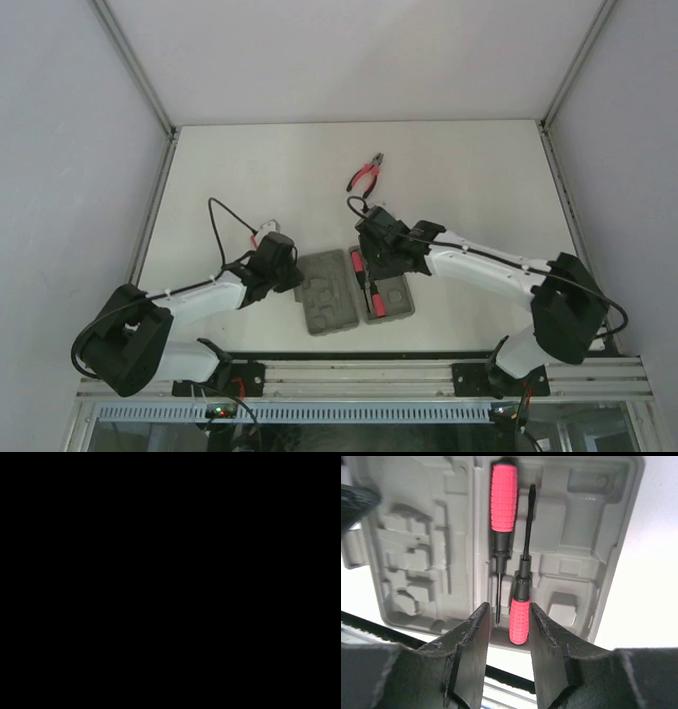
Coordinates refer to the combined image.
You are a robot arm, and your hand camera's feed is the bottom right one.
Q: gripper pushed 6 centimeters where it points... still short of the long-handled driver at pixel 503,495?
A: Yes.
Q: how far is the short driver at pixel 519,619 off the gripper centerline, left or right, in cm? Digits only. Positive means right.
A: 1.1
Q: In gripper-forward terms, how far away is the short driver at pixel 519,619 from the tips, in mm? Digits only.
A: 25
